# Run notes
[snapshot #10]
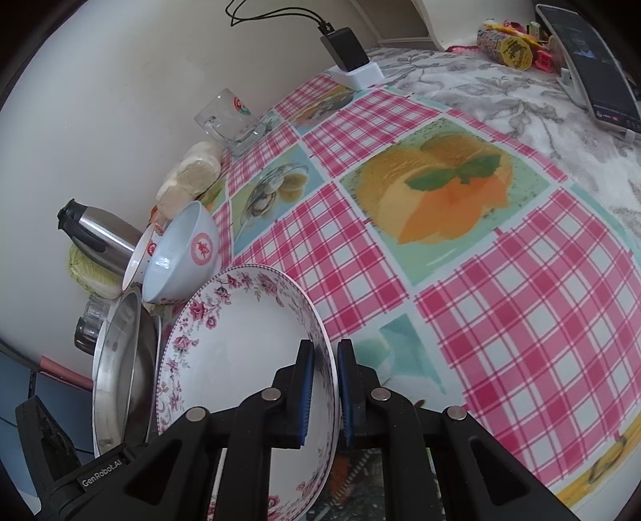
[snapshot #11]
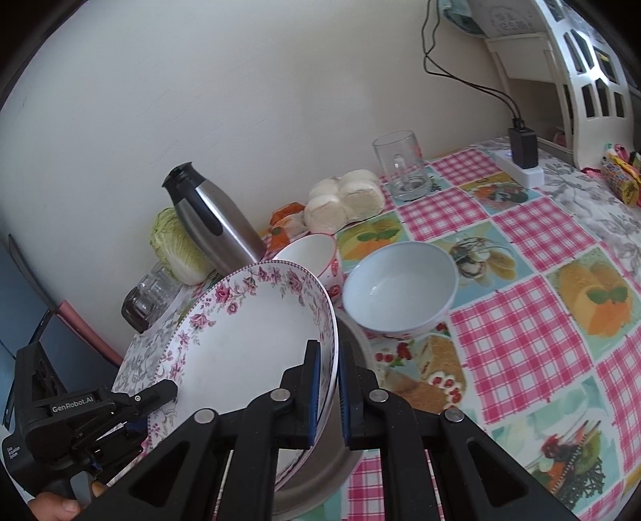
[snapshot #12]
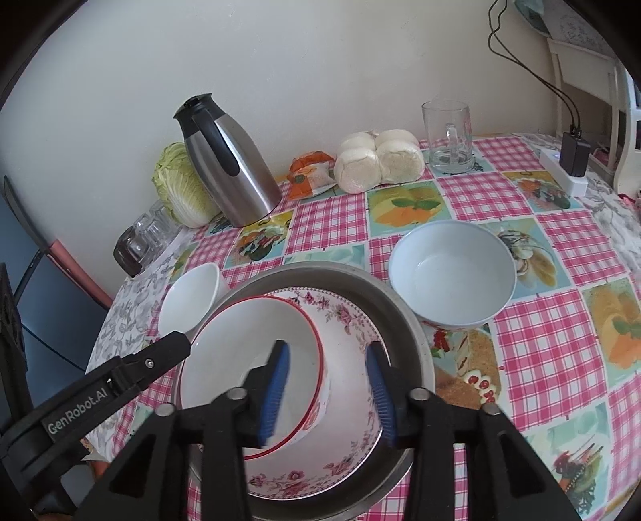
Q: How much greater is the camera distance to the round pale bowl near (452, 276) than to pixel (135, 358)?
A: about 11.3 centimeters
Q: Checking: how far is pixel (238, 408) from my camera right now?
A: about 7.0 centimeters
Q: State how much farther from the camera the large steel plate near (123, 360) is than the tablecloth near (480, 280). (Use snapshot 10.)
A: about 15.4 centimeters
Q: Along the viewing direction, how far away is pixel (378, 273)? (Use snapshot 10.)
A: about 13.7 centimeters
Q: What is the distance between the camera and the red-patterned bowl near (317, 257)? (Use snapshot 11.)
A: about 34.9 centimeters
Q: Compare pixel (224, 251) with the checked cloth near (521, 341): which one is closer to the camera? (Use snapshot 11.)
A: the checked cloth near (521, 341)
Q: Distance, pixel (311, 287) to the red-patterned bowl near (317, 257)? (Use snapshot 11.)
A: about 20.6 centimeters
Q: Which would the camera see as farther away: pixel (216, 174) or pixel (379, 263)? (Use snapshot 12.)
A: pixel (216, 174)
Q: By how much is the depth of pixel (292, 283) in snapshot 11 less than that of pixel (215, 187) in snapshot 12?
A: 23.7 centimeters
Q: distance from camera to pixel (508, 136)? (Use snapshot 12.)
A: about 35.0 centimeters
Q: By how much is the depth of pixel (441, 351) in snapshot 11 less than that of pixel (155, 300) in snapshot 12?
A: 22.3 centimeters
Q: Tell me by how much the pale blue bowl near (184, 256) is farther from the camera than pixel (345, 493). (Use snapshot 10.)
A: about 8.5 centimeters
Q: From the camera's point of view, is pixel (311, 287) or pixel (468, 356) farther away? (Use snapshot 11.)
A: pixel (468, 356)
